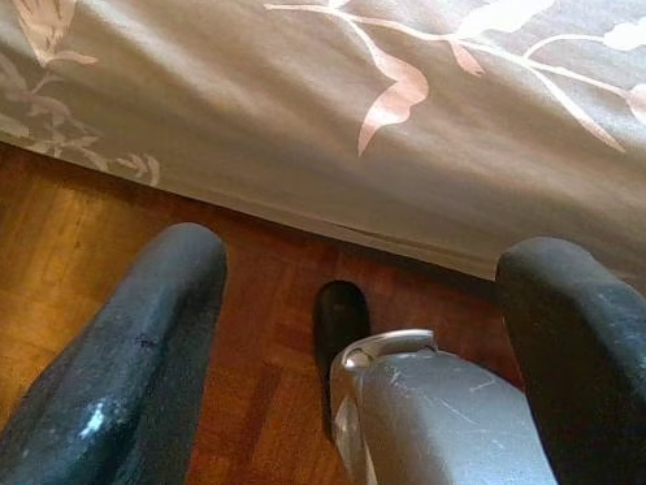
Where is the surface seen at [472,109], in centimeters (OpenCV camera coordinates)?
(7.4, -6.6, 25.5)

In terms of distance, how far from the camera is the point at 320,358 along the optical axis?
2.150 ft

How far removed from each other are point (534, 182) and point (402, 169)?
6.9cm

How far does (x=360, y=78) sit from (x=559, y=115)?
0.325 ft

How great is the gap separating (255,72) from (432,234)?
152mm

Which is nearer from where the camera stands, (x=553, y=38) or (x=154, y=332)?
(x=154, y=332)

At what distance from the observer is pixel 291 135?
0.281m

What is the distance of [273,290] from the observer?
67.3 cm

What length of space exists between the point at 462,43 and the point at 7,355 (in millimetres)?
675

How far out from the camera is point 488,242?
32.4 cm

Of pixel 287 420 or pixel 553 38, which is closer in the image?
pixel 553 38

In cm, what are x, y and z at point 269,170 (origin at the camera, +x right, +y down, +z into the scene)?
(-3.4, -4.4, 32.3)

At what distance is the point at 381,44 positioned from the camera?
25.2 cm

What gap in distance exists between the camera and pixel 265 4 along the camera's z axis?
0.252 metres

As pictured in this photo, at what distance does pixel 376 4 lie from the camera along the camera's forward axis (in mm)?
249

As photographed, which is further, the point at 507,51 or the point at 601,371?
the point at 507,51

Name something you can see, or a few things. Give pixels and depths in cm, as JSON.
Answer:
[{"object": "wooden parquet floor", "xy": [25, 282], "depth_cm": 66.6}]

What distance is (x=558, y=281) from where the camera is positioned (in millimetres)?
81
